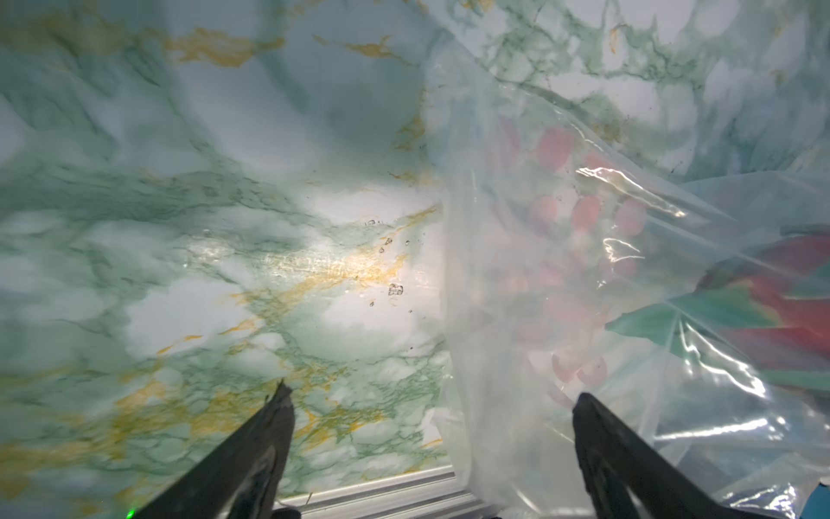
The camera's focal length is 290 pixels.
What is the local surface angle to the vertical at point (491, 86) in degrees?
90

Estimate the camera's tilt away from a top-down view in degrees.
33

